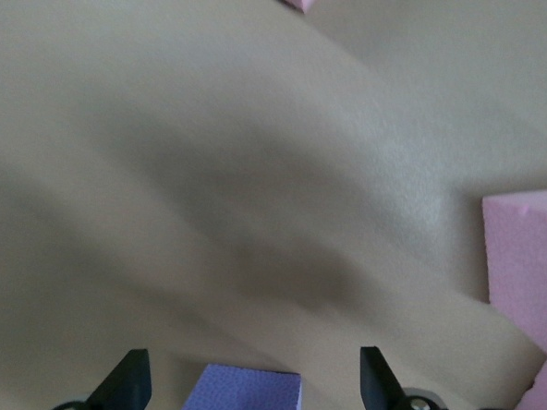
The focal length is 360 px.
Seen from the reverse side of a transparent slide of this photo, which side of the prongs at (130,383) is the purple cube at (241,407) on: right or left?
Left

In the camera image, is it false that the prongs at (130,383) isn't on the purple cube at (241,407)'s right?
No

